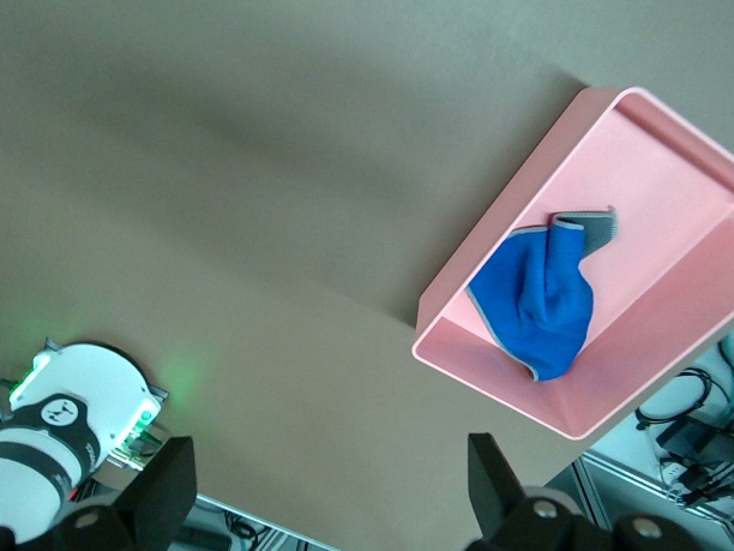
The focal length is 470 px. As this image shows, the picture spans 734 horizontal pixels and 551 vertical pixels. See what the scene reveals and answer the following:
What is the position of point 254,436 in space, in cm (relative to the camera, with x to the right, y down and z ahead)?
(-17.7, 25.3, 73.0)

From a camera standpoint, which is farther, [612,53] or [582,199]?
[582,199]

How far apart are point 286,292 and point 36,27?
38.2cm

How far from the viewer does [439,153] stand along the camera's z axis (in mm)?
496

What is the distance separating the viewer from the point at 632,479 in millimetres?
1624

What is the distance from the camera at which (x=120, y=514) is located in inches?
4.39

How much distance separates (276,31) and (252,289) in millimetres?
302

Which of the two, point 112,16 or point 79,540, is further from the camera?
point 112,16

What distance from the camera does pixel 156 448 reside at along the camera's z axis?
29.58 inches

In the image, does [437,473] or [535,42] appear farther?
[437,473]

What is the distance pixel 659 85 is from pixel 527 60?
133 millimetres

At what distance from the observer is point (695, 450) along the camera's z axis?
1.507 meters

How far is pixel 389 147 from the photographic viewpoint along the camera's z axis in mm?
496

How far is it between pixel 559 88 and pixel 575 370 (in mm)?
351

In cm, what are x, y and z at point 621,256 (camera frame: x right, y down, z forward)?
(29.6, -2.2, 53.8)

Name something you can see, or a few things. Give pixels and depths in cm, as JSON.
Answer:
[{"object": "cloth", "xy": [542, 307], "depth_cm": 52.8}]

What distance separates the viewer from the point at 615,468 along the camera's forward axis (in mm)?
1602

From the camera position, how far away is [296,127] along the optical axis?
1.618 feet
